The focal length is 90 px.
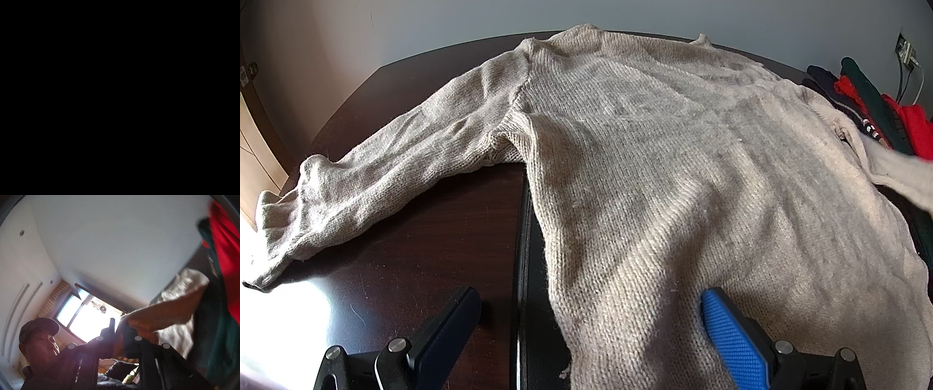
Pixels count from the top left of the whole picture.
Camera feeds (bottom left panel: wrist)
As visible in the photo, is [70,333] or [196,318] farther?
[70,333]

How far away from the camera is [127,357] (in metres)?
0.072

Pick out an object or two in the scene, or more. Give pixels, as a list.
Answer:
- window [88, 316]
- person [40, 343]

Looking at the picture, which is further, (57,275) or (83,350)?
(57,275)

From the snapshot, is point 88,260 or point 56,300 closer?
point 88,260

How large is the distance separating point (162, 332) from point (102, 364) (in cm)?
210.1

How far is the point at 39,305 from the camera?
2.137 meters

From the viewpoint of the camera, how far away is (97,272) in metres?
1.241

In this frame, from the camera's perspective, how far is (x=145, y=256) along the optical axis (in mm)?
704

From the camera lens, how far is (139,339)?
0.079 meters

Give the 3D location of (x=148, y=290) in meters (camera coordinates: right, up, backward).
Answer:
(0.333, 0.084, -1.019)

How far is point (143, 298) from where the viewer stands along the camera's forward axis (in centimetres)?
118.8

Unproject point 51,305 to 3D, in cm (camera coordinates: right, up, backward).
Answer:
(-211.2, -24.6, -232.4)

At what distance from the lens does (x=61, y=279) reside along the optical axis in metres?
2.566

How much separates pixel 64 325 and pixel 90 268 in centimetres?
207.2

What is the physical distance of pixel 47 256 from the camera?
5.505 feet

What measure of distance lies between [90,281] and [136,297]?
85.5cm

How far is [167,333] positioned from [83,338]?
7.626 feet
